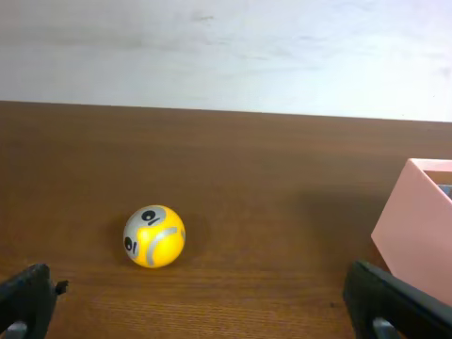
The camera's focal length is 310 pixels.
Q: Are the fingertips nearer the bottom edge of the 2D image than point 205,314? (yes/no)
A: No.
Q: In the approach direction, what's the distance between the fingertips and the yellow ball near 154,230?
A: The yellow ball near 154,230 is 14.7 cm ahead.
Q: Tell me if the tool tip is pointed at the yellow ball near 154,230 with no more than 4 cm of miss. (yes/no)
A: No
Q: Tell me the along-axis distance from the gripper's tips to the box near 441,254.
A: 11.4 cm in the pointing direction.
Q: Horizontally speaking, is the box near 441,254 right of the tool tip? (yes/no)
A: Yes
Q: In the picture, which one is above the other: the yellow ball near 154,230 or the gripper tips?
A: The yellow ball near 154,230 appears above the gripper tips in the picture.
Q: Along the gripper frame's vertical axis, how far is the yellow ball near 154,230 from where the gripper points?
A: It's 9.3 cm down.
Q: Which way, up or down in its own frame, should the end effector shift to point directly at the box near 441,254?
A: Shift down.
